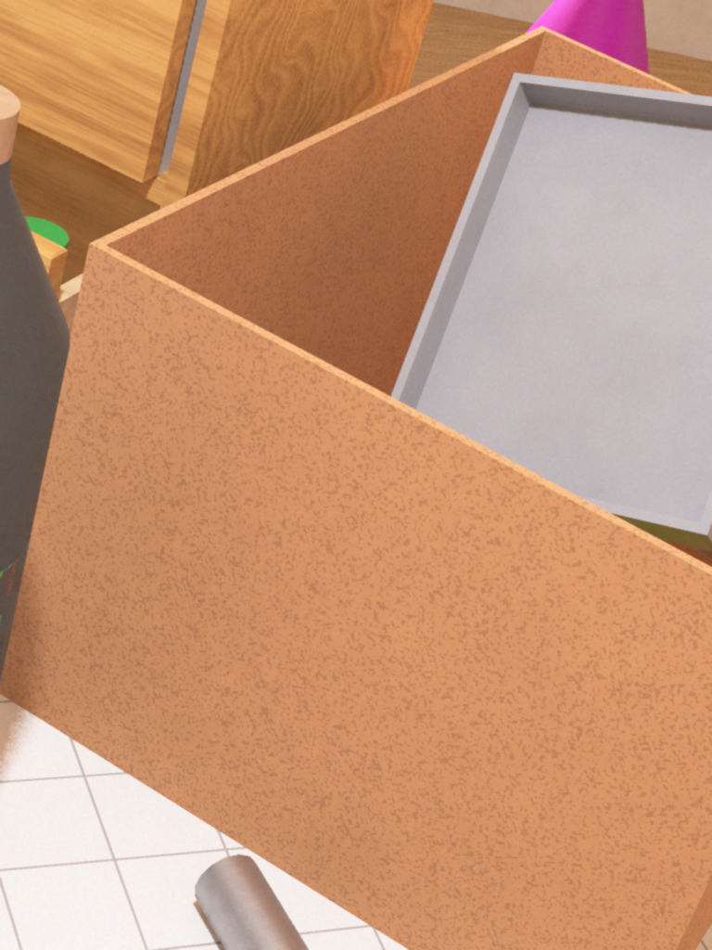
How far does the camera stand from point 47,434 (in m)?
0.670

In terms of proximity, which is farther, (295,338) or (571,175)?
(295,338)

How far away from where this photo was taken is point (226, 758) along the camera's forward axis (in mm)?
814

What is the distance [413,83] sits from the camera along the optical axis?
11.922 ft

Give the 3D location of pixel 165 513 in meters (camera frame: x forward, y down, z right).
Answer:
(0.780, 0.015, -0.073)

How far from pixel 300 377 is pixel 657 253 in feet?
0.541

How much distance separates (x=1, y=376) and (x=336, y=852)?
0.884 feet

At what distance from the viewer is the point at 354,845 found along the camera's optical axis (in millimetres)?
797

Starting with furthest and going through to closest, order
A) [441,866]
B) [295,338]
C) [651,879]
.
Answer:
[295,338] → [441,866] → [651,879]

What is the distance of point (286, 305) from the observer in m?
0.931

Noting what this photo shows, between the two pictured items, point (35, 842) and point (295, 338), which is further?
point (295, 338)

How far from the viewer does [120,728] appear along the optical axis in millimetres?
837

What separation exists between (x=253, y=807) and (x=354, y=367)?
0.303 meters

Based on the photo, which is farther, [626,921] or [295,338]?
[295,338]

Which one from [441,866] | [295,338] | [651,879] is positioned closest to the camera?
[651,879]

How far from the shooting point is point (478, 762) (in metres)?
0.750

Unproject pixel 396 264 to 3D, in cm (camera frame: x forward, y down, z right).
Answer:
(103.1, -10.6, 2.0)

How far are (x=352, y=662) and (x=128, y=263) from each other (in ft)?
0.556

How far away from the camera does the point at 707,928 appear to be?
2.792 ft

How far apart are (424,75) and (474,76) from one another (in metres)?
2.727

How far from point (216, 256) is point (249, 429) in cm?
12.1

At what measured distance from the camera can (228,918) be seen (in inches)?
30.17

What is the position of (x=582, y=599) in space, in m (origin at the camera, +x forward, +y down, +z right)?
(0.700, 0.043, 0.078)
